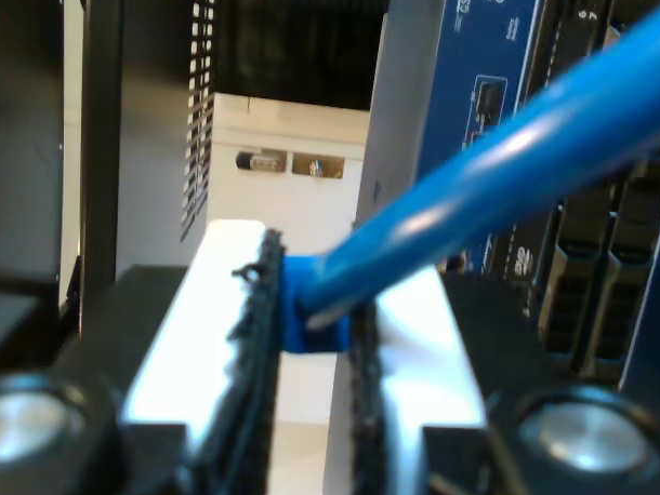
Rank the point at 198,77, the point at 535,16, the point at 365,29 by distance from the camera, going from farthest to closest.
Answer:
the point at 365,29, the point at 198,77, the point at 535,16

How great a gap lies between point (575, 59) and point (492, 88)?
42 millimetres

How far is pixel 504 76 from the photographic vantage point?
0.337m

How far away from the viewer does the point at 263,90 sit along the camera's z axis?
2.658 meters

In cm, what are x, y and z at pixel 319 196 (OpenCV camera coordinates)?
(-4.6, -22.8, 291.8)

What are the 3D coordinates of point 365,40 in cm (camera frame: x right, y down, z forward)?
(13.7, -80.5, 256.4)

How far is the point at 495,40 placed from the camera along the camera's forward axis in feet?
1.095

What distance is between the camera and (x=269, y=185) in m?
2.909

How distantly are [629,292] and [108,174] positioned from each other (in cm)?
28.5

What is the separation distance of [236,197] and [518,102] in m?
2.609

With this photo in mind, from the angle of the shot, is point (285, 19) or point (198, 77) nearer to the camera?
point (198, 77)

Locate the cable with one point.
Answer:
(488,182)

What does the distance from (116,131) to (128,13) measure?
0.059 m

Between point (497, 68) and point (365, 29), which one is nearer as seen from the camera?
point (497, 68)

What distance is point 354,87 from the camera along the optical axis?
8.650 ft

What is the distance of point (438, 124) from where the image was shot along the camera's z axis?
1.125 feet

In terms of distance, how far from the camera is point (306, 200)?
2911mm

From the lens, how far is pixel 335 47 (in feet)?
8.461
